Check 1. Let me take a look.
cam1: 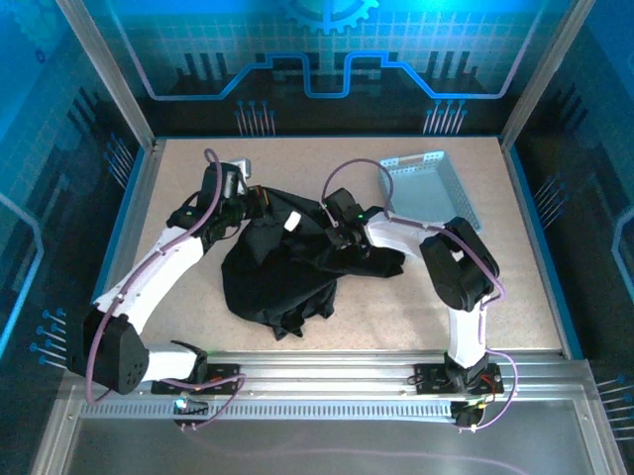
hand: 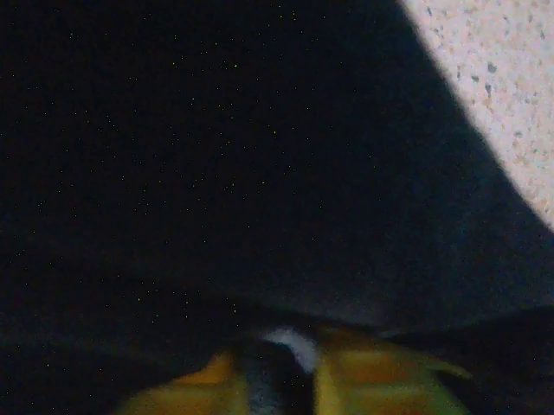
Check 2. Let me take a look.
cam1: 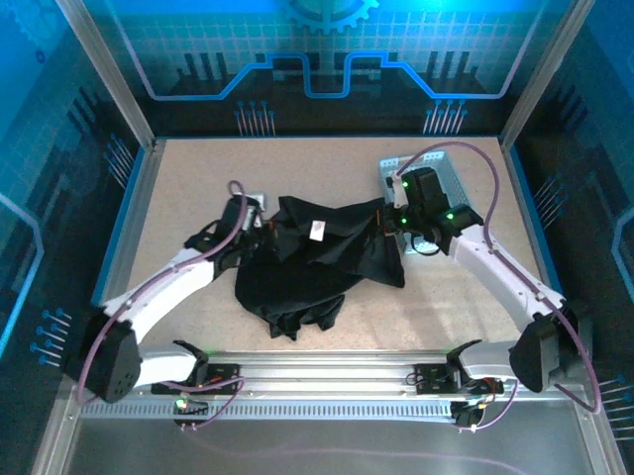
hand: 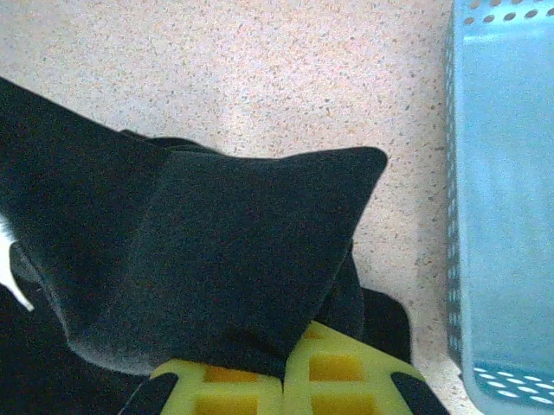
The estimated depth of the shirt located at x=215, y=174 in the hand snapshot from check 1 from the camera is 0.124 m.
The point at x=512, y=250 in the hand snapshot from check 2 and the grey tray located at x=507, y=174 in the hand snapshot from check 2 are 0.060 m apart.
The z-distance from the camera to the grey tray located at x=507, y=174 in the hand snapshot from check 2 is 0.261 m.
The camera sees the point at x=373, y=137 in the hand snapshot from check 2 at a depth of 0.296 m.
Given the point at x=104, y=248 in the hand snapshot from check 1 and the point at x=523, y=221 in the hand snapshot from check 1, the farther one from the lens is the point at x=523, y=221 in the hand snapshot from check 1.
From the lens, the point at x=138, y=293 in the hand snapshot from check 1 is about 0.115 m away.
